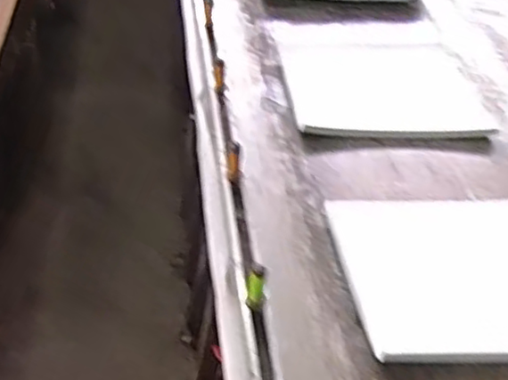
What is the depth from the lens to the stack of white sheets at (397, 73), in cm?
100.1
